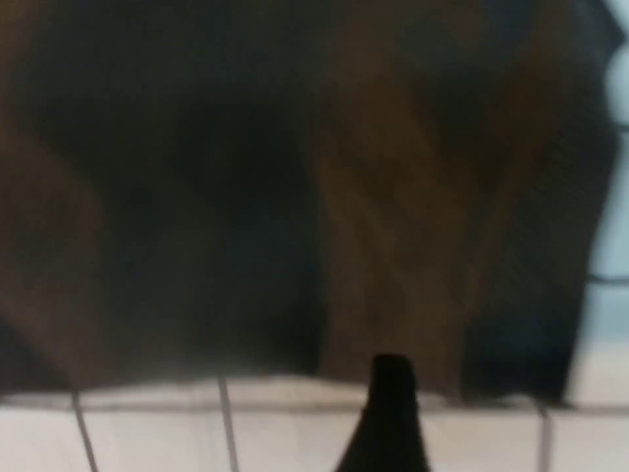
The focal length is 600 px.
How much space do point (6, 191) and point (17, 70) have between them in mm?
34

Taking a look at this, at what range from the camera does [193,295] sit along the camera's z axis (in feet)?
0.562

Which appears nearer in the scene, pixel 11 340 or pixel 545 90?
pixel 545 90

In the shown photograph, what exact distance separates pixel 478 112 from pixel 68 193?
0.111 meters

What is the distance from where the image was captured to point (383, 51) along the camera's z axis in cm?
14.0

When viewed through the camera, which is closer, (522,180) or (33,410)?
(522,180)

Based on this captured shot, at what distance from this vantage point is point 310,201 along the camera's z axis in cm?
15.6

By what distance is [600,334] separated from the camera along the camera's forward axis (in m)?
0.155

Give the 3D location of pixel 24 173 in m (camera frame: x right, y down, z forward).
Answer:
(-0.079, -0.017, 0.168)

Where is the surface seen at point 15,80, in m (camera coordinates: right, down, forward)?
(-0.077, -0.040, 0.159)

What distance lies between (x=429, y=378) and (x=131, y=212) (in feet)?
0.311

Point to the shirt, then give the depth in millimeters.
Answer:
(239, 197), 159 millimeters

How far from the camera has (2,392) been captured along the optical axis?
19.4 cm

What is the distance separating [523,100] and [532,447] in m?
0.098

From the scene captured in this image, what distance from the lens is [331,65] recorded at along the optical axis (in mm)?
143

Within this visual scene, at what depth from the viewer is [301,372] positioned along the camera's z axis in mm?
173

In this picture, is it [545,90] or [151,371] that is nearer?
[545,90]

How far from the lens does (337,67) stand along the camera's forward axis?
0.470ft
